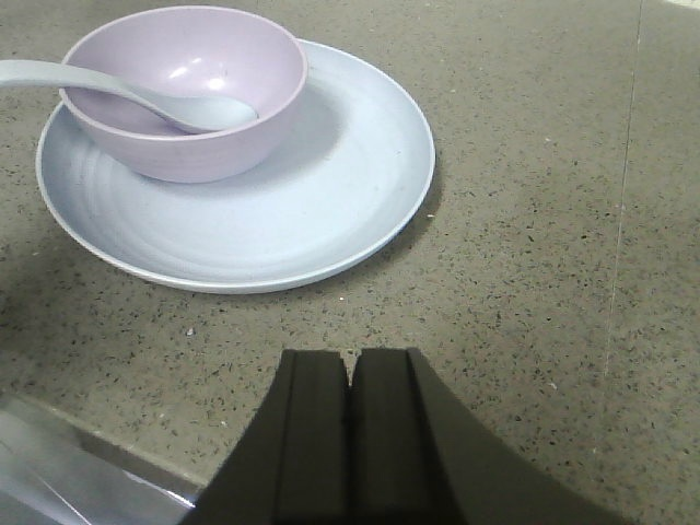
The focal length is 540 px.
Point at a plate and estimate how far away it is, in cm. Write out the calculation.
Location: (290, 223)
Endpoints: (62, 226), (429, 130)
Apparent span = √((429 − 62)² + (226 − 130)²) = 379 px
Real span ≈ 20.8 cm
Distance = focal length × real span / apparent span = 540 × 20.8 / 379 = 29.6 cm
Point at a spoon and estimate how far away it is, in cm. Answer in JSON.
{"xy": [190, 114], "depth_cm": 33.7}
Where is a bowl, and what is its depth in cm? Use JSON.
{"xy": [193, 49], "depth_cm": 35.5}
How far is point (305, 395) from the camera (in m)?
0.093
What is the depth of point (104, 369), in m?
0.244
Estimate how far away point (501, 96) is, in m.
0.416
